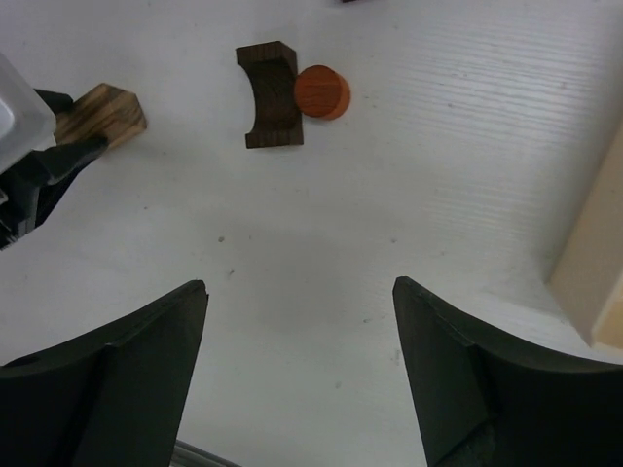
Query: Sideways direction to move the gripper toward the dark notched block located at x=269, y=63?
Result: Left
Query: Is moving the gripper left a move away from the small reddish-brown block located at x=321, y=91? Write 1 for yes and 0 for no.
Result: 1
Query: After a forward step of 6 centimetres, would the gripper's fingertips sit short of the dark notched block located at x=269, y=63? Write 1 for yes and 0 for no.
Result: 1
